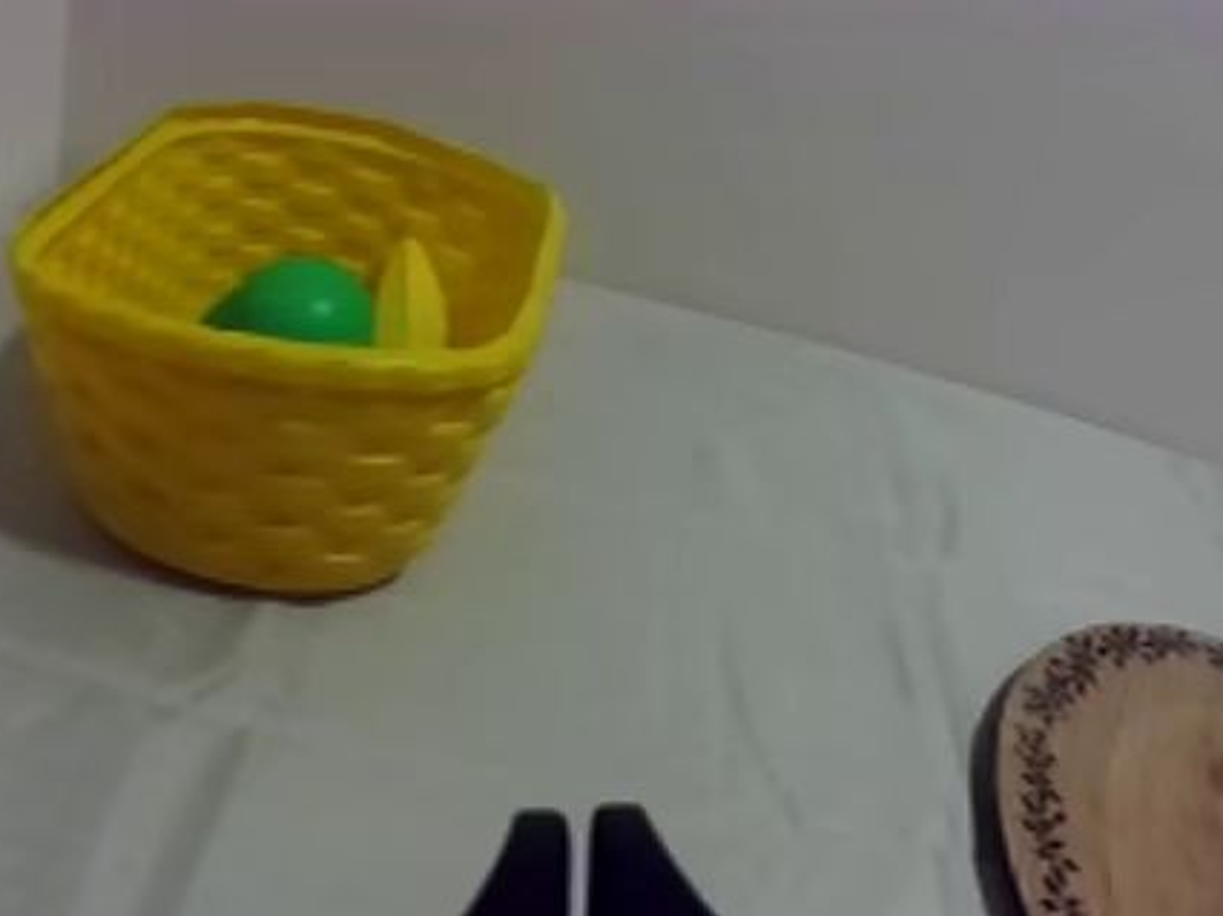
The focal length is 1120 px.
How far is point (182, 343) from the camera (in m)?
0.303
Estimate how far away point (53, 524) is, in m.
0.399
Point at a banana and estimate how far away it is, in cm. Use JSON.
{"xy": [411, 297], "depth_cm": 47.2}
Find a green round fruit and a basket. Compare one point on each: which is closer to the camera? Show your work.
Green round fruit: at (297, 300), depth: about 42.6 cm
Basket: at (285, 374), depth: about 31.1 cm
Depths: 31.1 < 42.6
Closer: basket
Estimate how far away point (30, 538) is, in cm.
39.0
